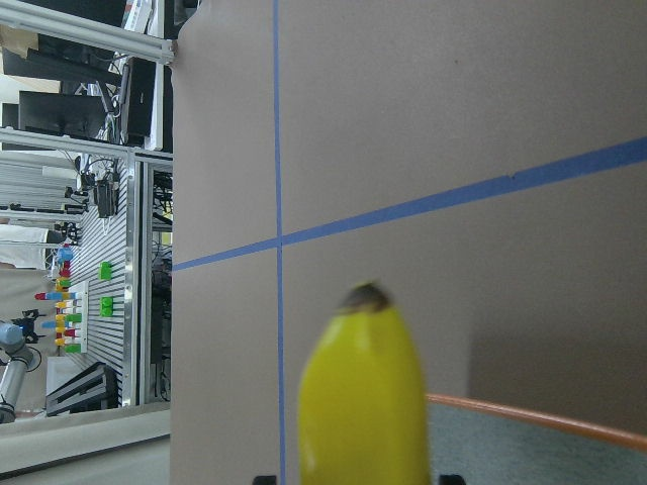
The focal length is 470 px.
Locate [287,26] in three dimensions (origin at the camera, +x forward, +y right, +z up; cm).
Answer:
(47.9, -3.7, 22.2)

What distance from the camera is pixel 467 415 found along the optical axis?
0.659 ft

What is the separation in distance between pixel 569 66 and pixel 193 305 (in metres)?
0.59

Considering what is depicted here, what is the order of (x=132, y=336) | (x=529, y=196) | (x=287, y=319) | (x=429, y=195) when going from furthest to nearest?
(x=132, y=336) > (x=287, y=319) > (x=429, y=195) > (x=529, y=196)

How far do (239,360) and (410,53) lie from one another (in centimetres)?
38.4

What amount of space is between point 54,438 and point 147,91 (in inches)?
39.39

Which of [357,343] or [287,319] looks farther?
[287,319]

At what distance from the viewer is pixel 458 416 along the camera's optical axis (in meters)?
0.20

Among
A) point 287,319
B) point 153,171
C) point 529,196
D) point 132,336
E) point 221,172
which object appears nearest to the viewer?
point 529,196

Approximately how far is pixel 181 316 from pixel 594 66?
2.178 ft

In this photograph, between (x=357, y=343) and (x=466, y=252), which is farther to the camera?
(x=466, y=252)

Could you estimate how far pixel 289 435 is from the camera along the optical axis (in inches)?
17.48

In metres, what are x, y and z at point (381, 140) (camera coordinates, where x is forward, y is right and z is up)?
(0.344, 0.042, 0.076)

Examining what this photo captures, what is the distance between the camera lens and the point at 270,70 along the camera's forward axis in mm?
507

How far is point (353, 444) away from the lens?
12.8cm

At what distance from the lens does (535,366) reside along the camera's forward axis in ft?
0.77

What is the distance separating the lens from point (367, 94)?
361 mm

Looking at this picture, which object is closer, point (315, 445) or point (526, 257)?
point (315, 445)

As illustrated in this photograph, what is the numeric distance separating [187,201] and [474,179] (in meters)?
0.56

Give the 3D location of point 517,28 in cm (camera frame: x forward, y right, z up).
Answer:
(25.1, 10.4, 11.6)

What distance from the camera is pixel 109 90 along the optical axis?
5.424 ft

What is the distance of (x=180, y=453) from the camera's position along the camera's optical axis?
71.7cm

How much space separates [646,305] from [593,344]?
29 mm
